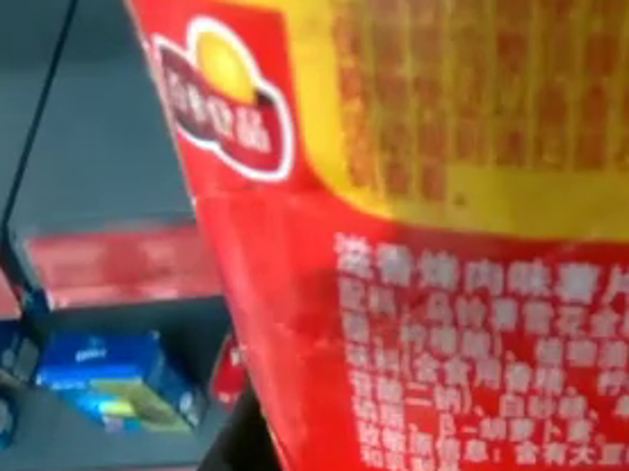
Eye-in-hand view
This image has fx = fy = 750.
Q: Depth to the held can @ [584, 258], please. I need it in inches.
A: 1.7 inches
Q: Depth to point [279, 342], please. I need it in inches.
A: 2.3 inches
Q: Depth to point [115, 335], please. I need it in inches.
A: 28.7 inches
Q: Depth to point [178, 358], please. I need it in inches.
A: 29.2 inches
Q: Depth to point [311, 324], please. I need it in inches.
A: 2.1 inches
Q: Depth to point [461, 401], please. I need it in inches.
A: 2.0 inches
